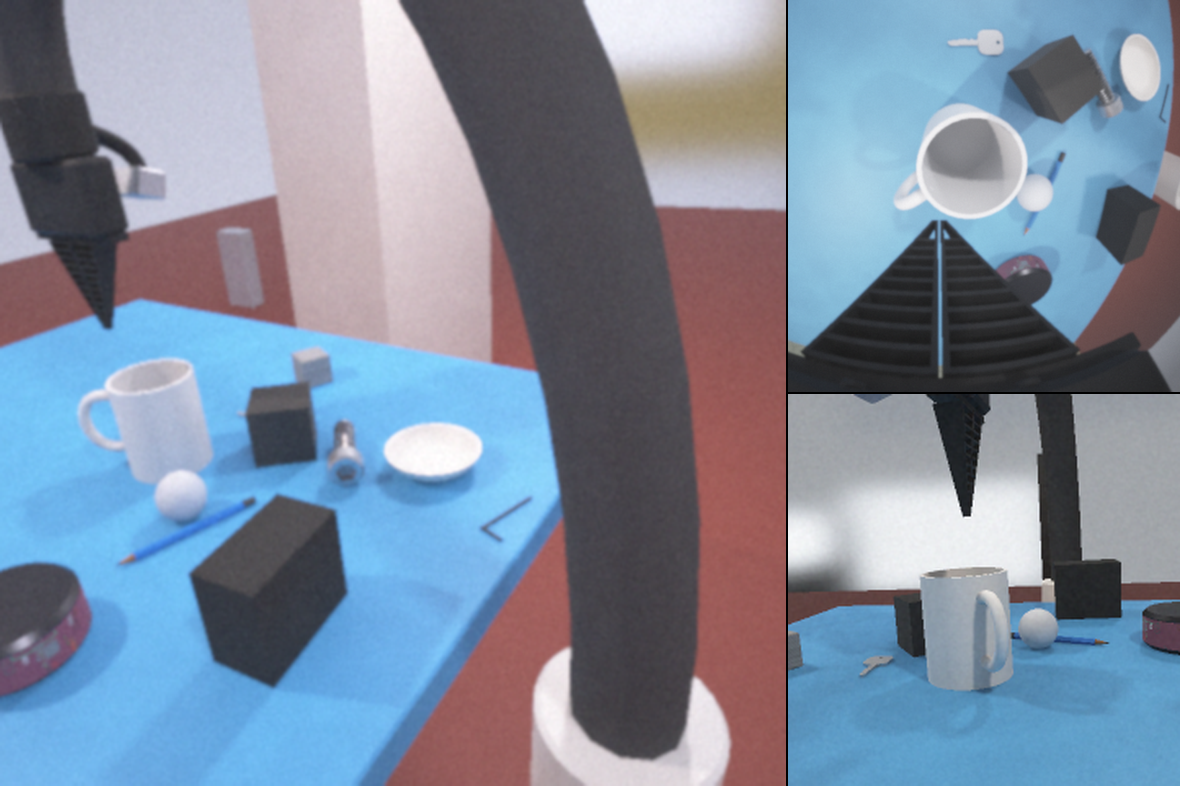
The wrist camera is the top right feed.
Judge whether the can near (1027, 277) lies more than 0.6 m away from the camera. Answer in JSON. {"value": false}
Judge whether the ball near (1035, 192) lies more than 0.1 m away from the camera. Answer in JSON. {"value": true}
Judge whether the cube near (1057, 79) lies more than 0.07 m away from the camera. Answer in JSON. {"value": true}
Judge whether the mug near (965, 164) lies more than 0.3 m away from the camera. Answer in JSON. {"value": false}
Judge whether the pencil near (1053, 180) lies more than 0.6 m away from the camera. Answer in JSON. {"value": false}
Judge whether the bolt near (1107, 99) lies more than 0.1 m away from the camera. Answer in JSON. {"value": true}
